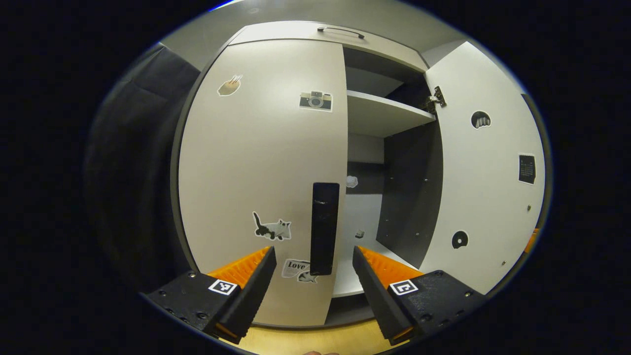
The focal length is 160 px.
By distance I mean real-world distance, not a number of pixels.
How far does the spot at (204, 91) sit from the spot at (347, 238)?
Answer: 0.612 metres
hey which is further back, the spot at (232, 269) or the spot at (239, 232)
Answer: the spot at (239, 232)
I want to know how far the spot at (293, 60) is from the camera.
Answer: 0.187 metres
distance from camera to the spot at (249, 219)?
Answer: 0.189 metres
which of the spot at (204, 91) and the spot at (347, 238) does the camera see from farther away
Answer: the spot at (347, 238)
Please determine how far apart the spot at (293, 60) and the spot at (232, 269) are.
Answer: 0.317 metres
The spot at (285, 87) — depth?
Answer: 0.188 metres
